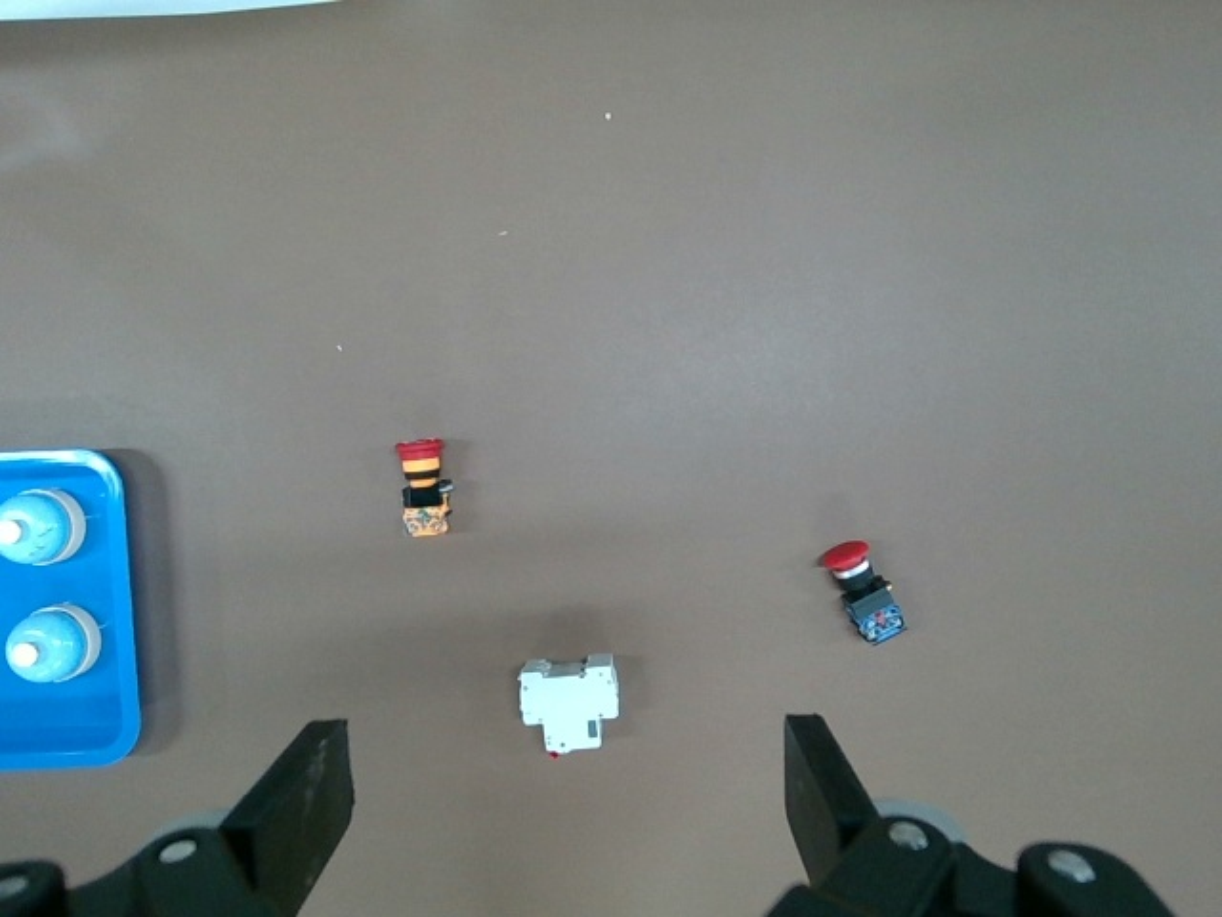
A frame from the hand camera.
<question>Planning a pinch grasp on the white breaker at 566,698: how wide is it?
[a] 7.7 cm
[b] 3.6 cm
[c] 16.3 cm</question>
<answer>[a]</answer>
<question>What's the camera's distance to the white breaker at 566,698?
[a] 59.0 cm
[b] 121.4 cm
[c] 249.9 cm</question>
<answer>[a]</answer>
